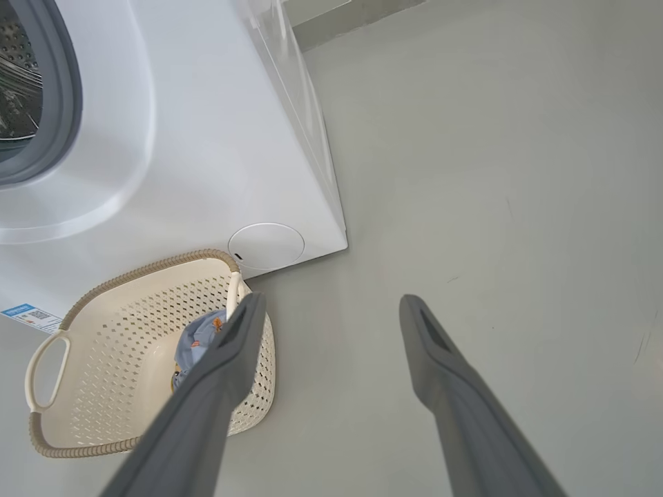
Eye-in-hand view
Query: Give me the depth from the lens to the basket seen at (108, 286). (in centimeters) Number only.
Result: 46.2
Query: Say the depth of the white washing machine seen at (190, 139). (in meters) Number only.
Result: 0.327
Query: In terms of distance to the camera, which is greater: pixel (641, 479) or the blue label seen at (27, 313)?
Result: blue label seen at (27, 313)
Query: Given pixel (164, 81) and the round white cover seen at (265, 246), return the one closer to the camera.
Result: pixel (164, 81)
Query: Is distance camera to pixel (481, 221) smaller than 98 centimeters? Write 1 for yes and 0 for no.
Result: 1
